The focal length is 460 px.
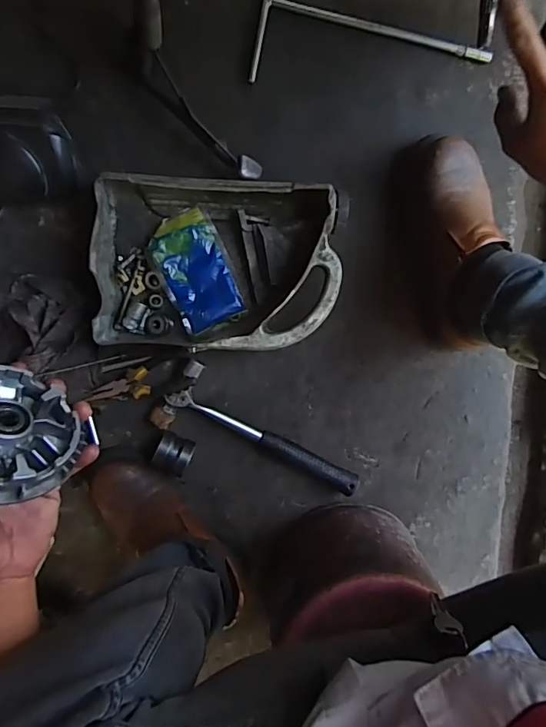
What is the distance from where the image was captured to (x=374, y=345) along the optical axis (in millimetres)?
677

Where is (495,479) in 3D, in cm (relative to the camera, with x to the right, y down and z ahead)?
(34.8, 18.1, 72.7)

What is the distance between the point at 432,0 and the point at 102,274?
0.593m

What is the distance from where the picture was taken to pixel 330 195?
0.569 m

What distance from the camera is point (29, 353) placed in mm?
595

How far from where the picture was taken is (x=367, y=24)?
0.604m

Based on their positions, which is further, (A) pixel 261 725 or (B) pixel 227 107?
(B) pixel 227 107

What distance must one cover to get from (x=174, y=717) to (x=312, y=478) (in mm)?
421

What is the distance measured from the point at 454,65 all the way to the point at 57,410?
65.6cm

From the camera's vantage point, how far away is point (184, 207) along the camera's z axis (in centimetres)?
62.2

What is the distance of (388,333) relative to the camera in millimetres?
673

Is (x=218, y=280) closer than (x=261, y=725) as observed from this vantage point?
No

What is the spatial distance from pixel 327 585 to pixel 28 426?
15.92 inches

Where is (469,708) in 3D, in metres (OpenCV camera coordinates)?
(0.108, 0.191, 0.256)

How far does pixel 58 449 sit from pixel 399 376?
483mm

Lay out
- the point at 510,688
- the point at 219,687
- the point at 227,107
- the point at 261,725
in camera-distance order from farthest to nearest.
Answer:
the point at 227,107, the point at 219,687, the point at 261,725, the point at 510,688

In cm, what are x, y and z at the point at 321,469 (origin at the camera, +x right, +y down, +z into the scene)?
(7.0, 15.4, 67.8)

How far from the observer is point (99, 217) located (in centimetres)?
55.5

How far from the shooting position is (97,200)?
548 millimetres

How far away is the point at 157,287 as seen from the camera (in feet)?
2.055

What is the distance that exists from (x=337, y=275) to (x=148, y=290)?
25.5 centimetres

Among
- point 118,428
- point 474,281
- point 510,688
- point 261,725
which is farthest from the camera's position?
point 118,428
